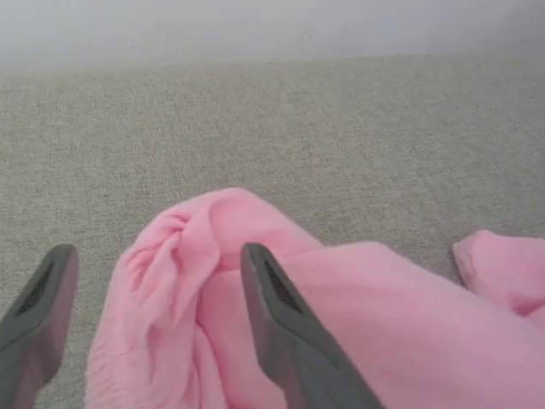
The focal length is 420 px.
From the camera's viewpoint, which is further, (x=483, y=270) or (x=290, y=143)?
(x=290, y=143)

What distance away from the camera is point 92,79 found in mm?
245

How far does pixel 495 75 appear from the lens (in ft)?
1.15

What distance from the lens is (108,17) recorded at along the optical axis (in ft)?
1.13

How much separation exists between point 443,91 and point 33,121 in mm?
269

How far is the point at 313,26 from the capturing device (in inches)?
16.96

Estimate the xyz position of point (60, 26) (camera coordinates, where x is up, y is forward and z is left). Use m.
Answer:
(0.156, 0.334, 0.182)

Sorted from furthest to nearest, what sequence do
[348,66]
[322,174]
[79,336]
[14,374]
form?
[348,66] → [322,174] → [79,336] → [14,374]

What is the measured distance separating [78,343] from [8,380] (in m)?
0.10

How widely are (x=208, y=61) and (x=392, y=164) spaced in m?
0.25

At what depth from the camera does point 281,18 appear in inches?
16.05

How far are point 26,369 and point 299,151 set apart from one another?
0.20 m

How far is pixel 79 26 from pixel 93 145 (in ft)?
0.65

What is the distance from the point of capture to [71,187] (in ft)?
0.61

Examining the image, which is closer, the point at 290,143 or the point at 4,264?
the point at 4,264

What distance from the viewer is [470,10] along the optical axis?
480 mm

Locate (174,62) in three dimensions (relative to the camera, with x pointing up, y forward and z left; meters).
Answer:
(0.143, 0.409, 0.096)

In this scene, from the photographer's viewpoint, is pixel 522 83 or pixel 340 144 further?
pixel 522 83

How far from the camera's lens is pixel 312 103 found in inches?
10.85

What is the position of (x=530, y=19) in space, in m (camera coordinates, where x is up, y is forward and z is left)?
(0.207, 0.524, -0.284)

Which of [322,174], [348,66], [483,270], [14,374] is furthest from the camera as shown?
[348,66]

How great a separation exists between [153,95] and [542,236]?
0.724 ft

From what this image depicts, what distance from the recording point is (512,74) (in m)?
0.36
